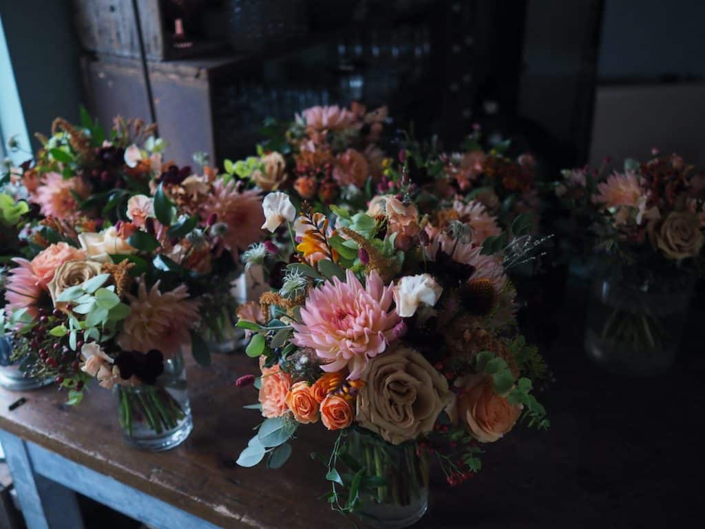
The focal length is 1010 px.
What depth would a depth sensor at the camera report for the pink peony-like bloom at (348, 322) in m? Round it. Estimated at 1.0 m.
what depth is the beige rose at (401, 395) at
In m, please. Round it. I'd say 1.0 m.
please estimate depth for the clear glass jar at (637, 321)
In m, please. Round it. 1.4 m.
i need the depth for pixel (681, 379)
In m, please. Round it. Its depth is about 1.4 m.
Give the depth of pixel (534, 439) relative to the camera. In m, please. Round it. Somewhere near 1.3 m.
farther from camera: pixel (19, 65) or pixel (294, 374)? Pixel (19, 65) is deeper.
